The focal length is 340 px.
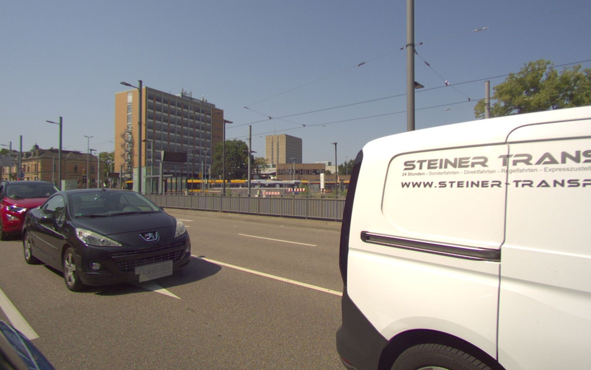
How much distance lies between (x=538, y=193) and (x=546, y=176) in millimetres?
83

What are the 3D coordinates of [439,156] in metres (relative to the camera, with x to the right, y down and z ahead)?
(0.73, -0.14, 1.74)

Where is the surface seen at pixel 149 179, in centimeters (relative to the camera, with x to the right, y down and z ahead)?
(-1836, -69, 4251)

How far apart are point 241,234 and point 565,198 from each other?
33.4 ft

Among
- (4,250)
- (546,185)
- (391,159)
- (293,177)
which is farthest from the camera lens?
(293,177)

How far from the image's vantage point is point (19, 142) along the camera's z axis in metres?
50.4

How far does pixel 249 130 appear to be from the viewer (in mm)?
31932

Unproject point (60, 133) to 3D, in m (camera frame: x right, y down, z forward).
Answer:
(-26.05, -5.51, 37.35)

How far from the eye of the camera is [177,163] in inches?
892

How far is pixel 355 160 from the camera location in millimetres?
2149

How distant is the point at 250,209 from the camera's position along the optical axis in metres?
15.7

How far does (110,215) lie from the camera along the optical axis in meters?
5.19

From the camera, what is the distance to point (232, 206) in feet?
54.4

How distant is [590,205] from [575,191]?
7 centimetres

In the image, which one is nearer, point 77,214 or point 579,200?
point 579,200

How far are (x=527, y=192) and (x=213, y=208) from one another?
55.7 ft

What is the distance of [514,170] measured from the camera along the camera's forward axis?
1.57m

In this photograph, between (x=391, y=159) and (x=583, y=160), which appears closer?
(x=583, y=160)

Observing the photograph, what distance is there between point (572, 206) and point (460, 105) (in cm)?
67

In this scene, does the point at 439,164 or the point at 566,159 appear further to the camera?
the point at 439,164

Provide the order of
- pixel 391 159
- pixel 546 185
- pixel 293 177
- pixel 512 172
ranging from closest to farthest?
pixel 546 185 → pixel 512 172 → pixel 391 159 → pixel 293 177

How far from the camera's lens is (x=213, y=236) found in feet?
33.6

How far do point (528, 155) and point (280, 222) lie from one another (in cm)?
1267
